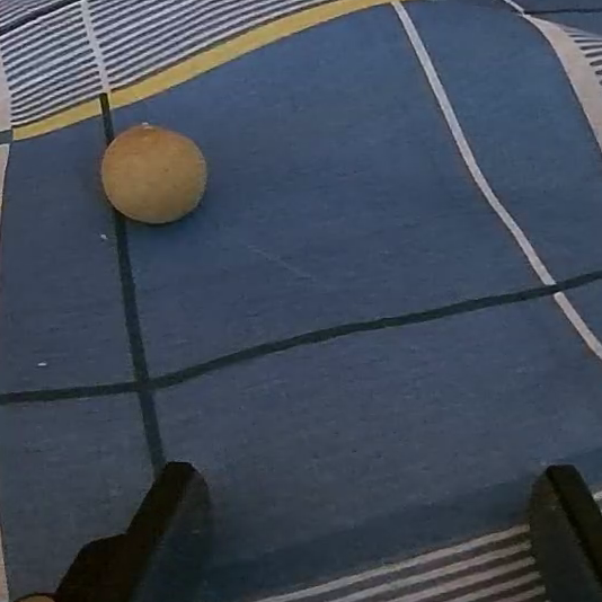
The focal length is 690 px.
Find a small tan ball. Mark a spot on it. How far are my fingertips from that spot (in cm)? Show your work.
Where the fingertips would meet: pixel (373, 485), depth ≈ 12.9 cm
Small tan ball: pixel (155, 176), depth ≈ 16.1 cm
Forward = object depth − fingertip depth = 16.1 − 12.9 = 3.2 cm
Right of the fingertips ≈ -5.3 cm
Down from the fingertips ≈ -6.5 cm
Straight-line distance = √(forward² + right² + down²) = √(3.2² + (-5.3)² + (-6.5)²) = 9.0 cm
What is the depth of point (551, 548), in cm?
10.0
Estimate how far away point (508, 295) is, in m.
0.159
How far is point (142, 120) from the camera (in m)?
0.200
